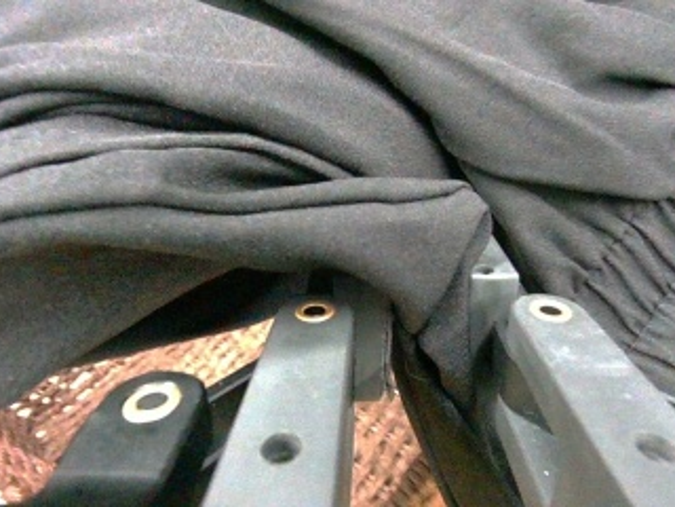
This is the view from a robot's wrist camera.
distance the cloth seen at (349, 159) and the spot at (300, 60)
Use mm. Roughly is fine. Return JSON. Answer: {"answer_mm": 21}
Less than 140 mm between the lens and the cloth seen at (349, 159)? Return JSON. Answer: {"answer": true}
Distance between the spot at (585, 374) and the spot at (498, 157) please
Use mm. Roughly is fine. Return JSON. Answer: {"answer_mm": 55}
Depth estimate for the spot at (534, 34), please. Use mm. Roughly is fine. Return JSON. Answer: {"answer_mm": 117}
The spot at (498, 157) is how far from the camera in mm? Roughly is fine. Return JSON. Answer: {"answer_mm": 98}
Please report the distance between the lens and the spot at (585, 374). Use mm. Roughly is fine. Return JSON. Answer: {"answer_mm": 58}
